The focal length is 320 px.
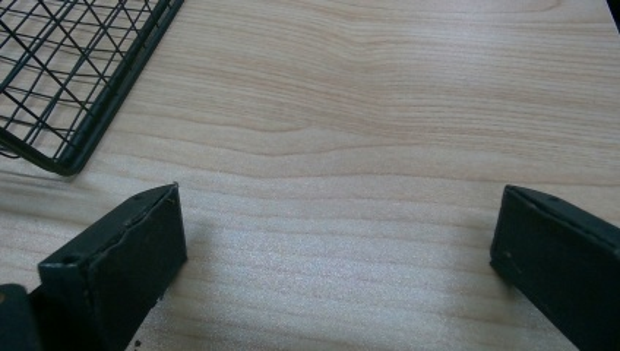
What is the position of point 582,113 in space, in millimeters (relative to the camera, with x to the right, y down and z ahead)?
(103, -23, 119)

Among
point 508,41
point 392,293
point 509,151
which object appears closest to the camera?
point 392,293

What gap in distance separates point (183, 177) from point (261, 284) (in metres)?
0.045

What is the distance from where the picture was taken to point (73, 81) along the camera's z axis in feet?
0.417

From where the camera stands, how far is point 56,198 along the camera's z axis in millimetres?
105

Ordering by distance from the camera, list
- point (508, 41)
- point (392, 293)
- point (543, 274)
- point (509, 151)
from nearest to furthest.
point (543, 274) → point (392, 293) → point (509, 151) → point (508, 41)

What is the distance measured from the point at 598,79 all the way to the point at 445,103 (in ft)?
0.214

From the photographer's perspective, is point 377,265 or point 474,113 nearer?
point 377,265

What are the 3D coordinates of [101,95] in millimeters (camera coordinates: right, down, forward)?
(-78, -30, 118)

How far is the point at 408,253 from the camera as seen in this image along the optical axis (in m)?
0.096

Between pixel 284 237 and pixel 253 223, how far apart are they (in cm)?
1.1

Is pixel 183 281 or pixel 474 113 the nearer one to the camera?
pixel 183 281

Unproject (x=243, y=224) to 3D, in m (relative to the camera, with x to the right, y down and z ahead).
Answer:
(-0.021, 0.016, 0.100)

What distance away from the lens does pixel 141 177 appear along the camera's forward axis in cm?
10.8

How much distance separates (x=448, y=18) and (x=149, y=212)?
146 mm

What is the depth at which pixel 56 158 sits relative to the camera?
11.0cm

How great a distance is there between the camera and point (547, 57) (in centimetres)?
13.2

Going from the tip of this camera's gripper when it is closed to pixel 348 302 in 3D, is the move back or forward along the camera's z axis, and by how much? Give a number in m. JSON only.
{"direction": "back", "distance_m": 0.023}

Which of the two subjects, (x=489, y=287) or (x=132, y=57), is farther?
(x=132, y=57)

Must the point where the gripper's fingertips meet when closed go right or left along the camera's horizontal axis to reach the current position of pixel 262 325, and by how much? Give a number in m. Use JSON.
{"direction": "left", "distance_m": 0.022}

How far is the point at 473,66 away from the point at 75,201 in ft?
0.512

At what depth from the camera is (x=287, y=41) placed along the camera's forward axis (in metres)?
0.137

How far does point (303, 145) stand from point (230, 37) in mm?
64

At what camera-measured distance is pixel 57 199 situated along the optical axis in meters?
0.104

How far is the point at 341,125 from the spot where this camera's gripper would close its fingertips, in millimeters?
25

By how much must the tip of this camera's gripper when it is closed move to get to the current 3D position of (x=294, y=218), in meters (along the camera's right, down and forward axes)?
(-0.014, 0.007, -0.012)

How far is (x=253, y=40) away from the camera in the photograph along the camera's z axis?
0.450 feet
